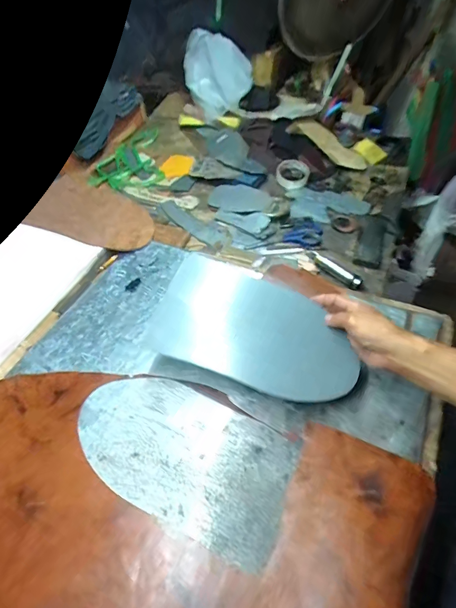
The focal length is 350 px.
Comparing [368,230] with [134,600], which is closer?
[134,600]

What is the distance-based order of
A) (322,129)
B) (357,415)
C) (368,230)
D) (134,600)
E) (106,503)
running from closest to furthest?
(134,600)
(106,503)
(357,415)
(368,230)
(322,129)

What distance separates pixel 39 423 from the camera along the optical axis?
0.54 meters

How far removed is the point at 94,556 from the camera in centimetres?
42.7

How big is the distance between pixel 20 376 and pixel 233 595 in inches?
17.61

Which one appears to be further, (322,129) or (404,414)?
(322,129)

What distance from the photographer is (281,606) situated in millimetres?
383

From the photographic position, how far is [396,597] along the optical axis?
38.1 cm

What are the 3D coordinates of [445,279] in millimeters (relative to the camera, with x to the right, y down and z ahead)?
(986, -109, 1594)

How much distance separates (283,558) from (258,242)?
58.0cm

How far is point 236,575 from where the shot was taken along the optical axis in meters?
0.41

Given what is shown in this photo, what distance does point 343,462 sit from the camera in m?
0.47

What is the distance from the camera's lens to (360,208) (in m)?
0.88

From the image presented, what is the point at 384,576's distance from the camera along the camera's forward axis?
1.282ft

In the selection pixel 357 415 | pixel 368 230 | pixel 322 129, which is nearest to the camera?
pixel 357 415

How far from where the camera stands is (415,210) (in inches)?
44.09

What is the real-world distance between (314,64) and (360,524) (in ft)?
4.10

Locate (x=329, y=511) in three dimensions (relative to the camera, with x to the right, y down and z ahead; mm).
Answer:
(125, 255, 433)

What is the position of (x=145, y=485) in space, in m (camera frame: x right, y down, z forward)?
(-0.110, 0.244, 0.473)

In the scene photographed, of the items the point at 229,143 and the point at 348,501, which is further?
the point at 229,143

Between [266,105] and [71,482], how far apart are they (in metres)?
1.21

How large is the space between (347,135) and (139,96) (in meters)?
0.68

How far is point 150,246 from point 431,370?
1.906 ft
